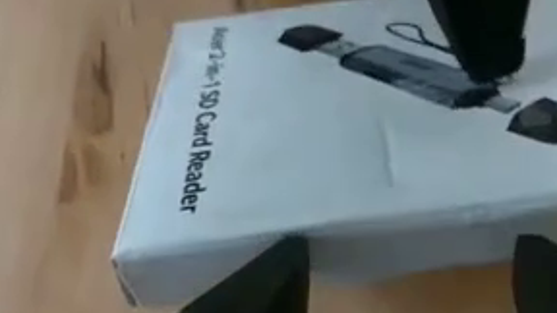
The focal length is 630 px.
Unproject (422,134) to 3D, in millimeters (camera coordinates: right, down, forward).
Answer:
(28, -4, 118)

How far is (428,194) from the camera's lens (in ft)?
0.354

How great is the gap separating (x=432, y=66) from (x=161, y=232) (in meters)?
0.065

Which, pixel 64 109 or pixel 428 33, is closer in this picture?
pixel 428 33

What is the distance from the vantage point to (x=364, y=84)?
0.132 metres

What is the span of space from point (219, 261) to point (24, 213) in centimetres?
8.2

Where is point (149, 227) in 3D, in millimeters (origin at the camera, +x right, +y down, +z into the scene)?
(-22, 13, 116)

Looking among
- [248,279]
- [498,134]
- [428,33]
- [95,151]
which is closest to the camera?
[248,279]

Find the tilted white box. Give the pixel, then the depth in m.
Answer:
[420, 124], 0.120 m

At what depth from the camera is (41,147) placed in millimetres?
181

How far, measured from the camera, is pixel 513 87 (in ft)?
0.405

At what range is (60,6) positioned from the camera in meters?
0.201

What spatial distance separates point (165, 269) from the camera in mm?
114

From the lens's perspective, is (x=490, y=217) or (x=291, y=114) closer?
(x=490, y=217)

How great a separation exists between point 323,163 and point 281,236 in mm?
17

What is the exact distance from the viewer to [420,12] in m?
0.146

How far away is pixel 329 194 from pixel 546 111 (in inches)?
1.81

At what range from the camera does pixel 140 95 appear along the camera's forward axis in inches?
7.16
